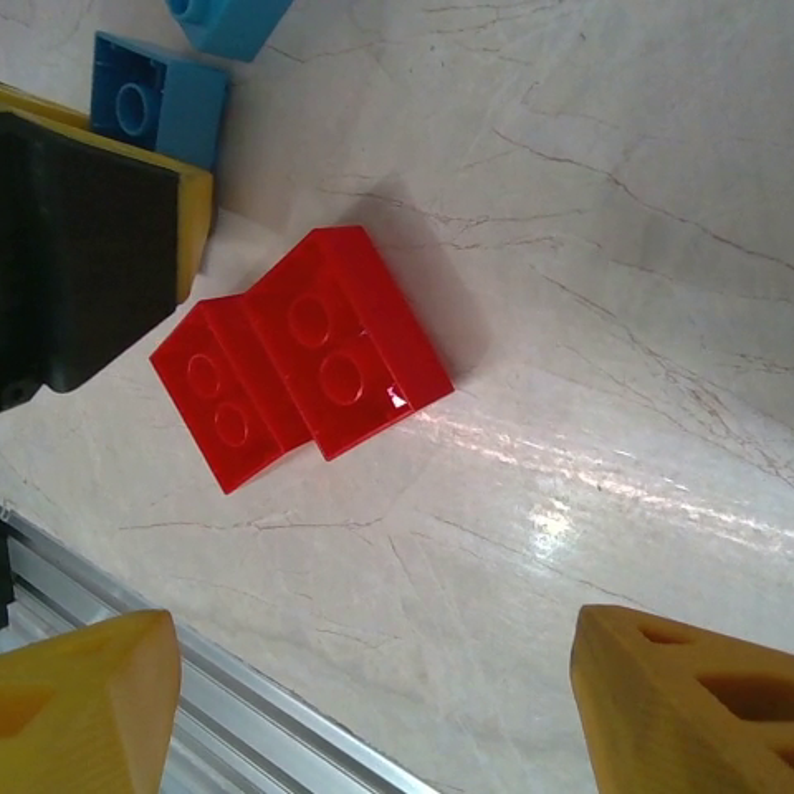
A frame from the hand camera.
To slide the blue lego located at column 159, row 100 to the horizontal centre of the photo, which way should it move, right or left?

Right.

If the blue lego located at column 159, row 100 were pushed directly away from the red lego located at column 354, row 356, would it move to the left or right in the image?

Left.

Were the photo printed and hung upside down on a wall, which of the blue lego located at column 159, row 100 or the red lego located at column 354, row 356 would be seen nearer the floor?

The blue lego.

